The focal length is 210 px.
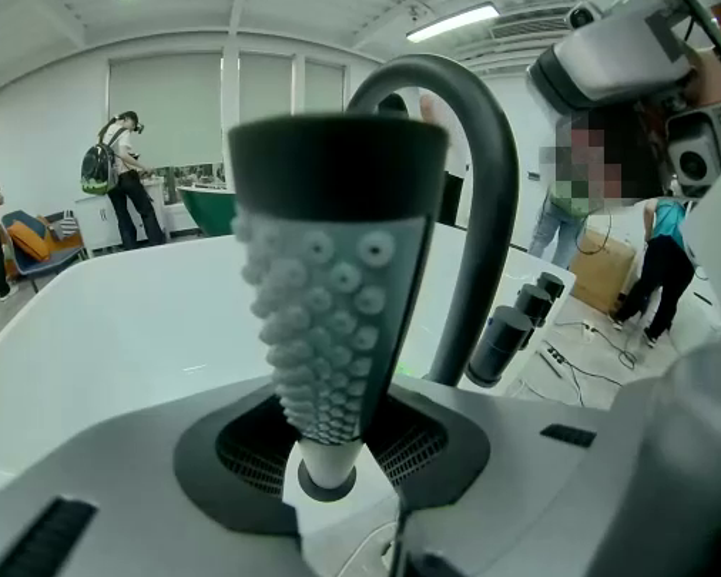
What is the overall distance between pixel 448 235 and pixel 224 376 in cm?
102.7

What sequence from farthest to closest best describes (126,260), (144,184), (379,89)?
(144,184) → (126,260) → (379,89)

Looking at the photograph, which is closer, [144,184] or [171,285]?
[171,285]

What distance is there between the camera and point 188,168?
1.916 metres

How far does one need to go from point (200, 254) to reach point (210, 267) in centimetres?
5.2

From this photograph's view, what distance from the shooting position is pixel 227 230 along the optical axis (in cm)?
188.8

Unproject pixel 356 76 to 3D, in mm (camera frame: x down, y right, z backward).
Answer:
(-3188, 76, -2413)

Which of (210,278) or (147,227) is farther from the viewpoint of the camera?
(147,227)

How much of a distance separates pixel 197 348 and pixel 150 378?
177 millimetres

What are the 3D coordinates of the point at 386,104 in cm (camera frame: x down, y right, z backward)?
(-119.7, 21.7, -114.9)

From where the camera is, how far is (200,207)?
164.3cm

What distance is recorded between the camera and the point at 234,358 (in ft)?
2.110

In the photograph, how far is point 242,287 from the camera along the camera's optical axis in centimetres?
63.0

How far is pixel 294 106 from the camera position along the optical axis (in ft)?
7.027

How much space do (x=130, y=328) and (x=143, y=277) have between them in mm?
157

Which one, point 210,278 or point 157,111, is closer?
point 210,278

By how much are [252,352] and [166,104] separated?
3064 mm

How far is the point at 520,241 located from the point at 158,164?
4.864 m

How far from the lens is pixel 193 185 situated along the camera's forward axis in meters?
2.053

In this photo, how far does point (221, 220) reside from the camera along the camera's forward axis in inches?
71.03

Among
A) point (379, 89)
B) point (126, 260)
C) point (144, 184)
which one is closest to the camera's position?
point (379, 89)

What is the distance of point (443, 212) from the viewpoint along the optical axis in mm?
1576

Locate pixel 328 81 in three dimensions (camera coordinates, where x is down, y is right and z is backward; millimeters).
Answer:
(-2988, -350, -2317)
